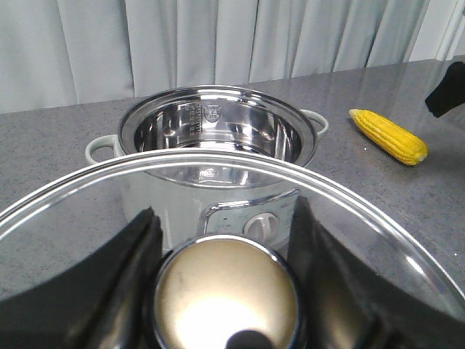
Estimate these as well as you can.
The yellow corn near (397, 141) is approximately 0.048m in width.
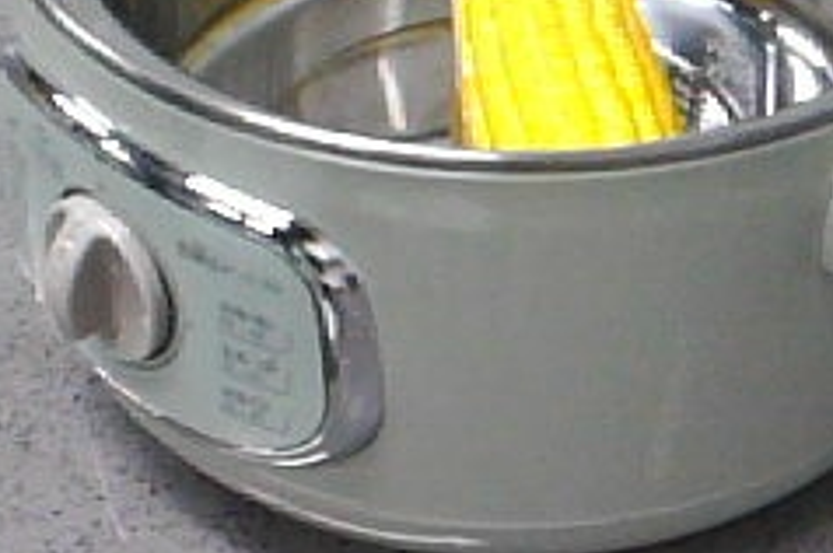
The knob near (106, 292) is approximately 0.036m in width.
